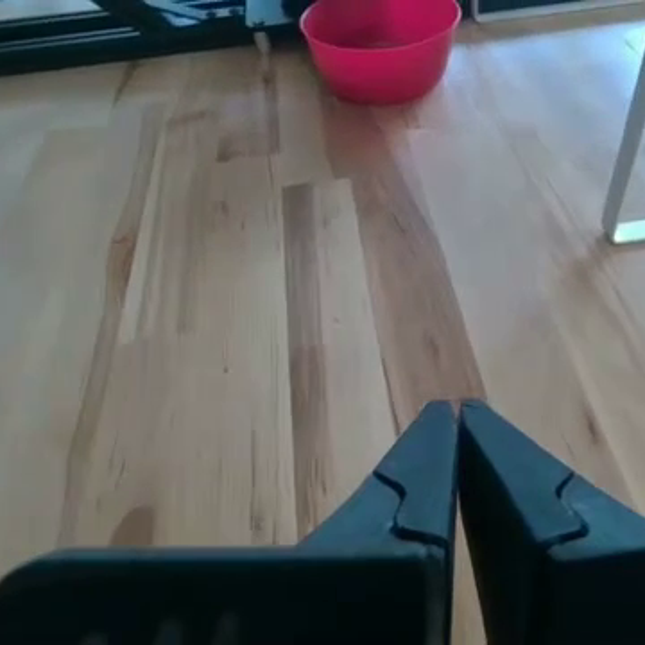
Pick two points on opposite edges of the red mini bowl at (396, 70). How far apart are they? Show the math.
Real span ≈ 9.7 cm
Edges: (312, 51), (448, 51)
Span in pixels = 448 - 312 = 136 px
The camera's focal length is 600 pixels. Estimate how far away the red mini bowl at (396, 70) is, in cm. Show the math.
Distance = focal length * real span / span in pixels = 600 * 9.7 / 136 = 42.8 cm
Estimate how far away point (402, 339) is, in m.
0.29
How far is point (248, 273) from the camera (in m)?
0.33
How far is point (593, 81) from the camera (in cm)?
44.8
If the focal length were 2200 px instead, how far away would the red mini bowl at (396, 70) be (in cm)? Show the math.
Distance = focal length * real span / span in pixels = 2200 * 9.7 / 136 = 156.9 cm
